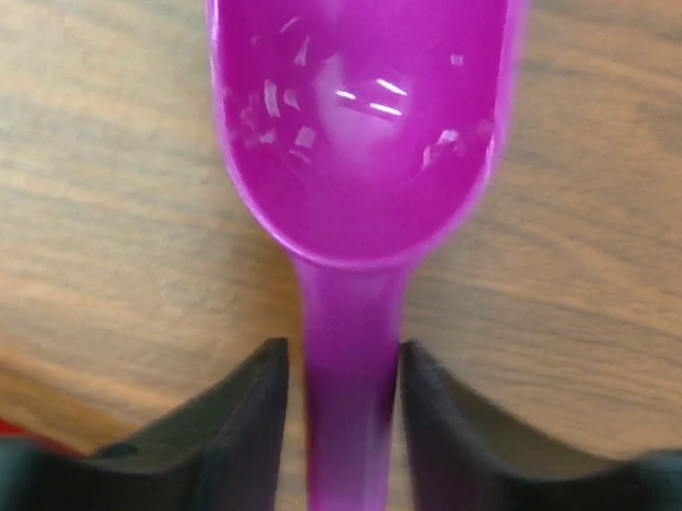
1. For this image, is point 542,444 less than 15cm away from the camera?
Yep.
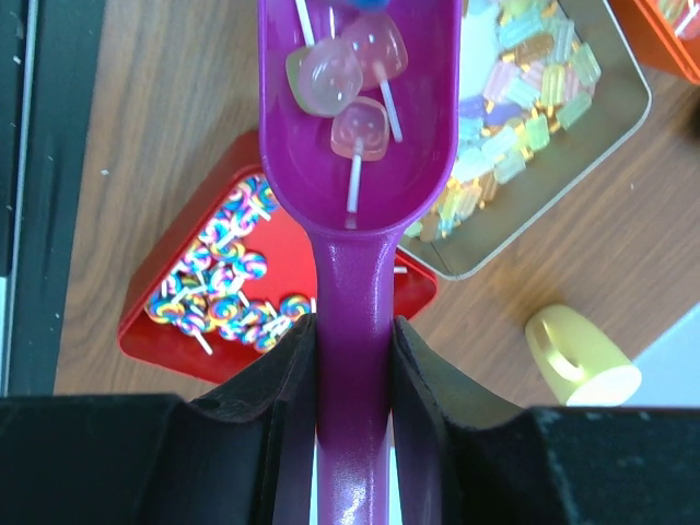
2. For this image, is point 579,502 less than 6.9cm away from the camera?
Yep.
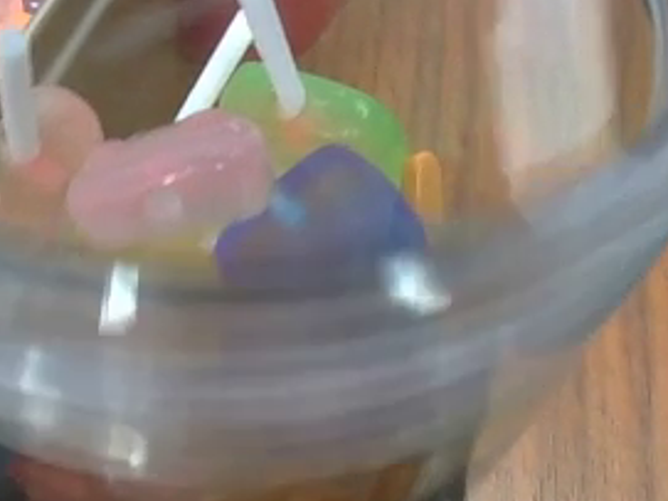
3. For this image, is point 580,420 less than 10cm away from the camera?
Nope.
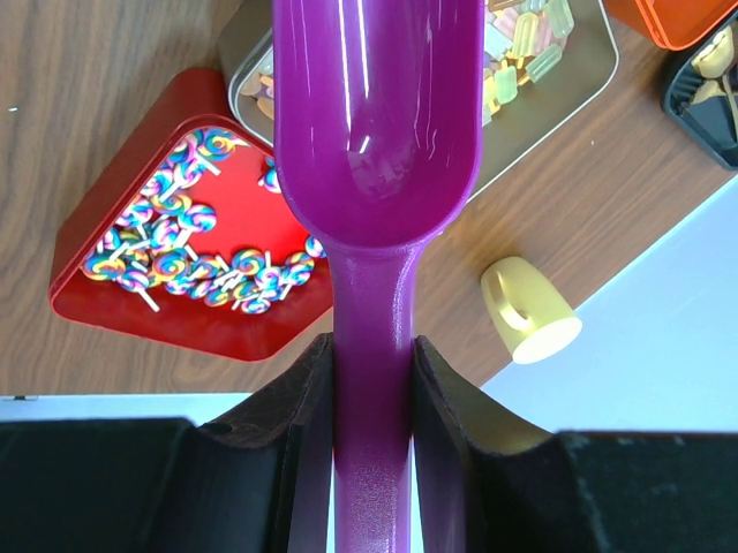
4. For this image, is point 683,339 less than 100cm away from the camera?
Yep.
